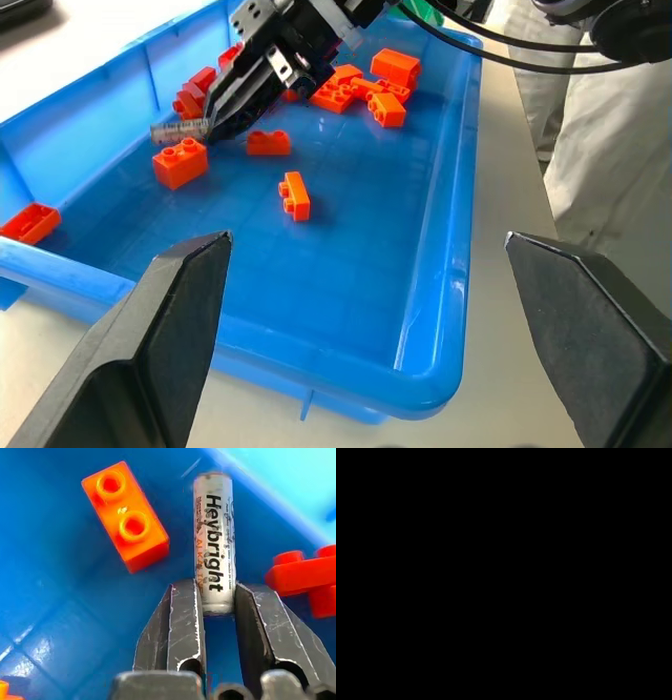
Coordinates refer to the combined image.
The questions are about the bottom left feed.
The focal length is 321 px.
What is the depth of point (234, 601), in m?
0.100
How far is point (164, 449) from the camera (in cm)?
12.2
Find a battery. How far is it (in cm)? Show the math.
Position in the image: (213, 543)
Edge pixels: (211, 472), (217, 614)
Apparent size = √((217 − 211)² + (614 − 472)²) = 142 px
Real size ≈ 4.7 cm
Depth = focal length × real size / apparent size = 321 × 4.7 / 142 = 10.6 cm
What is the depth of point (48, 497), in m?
0.117
